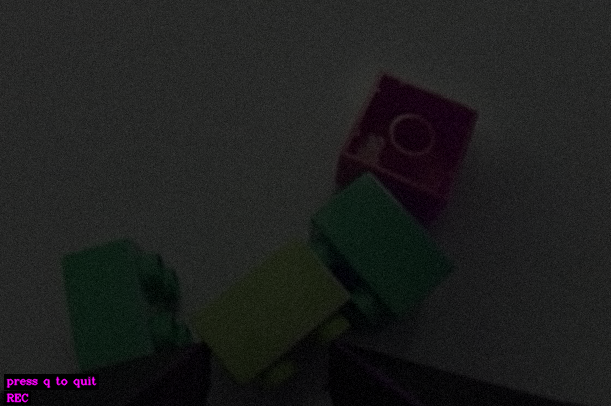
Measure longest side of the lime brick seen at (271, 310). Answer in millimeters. 31 mm.
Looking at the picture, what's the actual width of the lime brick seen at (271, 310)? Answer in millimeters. 19 mm.
